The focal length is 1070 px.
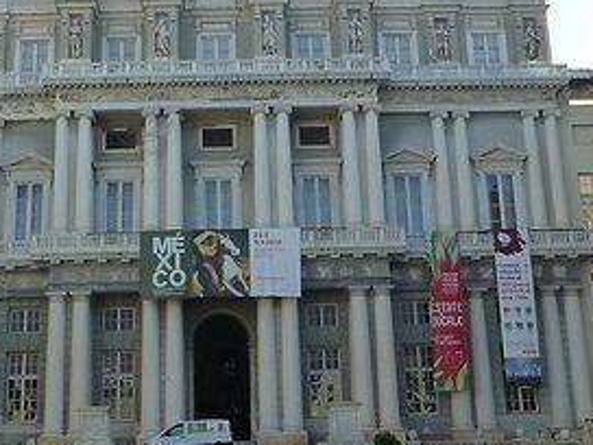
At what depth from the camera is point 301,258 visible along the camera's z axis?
41.8 m

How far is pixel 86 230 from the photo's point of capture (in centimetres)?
4207

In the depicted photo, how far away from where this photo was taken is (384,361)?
41.5 metres

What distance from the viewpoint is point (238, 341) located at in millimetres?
45470

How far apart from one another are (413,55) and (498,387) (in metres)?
14.8

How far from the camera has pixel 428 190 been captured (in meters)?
45.1

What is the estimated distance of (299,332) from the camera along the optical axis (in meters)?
42.2

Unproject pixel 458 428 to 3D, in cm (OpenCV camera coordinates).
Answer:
(610, 775, 4135)

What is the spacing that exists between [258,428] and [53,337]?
861 centimetres

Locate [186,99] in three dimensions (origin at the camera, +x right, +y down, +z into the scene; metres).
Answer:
(-4.58, -5.12, 43.82)

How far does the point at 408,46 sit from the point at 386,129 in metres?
4.48

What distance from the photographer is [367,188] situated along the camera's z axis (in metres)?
43.7

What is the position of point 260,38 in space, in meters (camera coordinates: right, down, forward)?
(-1.57, -8.00, 45.79)

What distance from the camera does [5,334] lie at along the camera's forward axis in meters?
42.3

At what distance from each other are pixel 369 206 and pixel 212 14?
37.1 ft

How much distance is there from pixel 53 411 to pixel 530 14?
26440 mm

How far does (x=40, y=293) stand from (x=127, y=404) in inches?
220

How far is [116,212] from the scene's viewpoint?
1740 inches
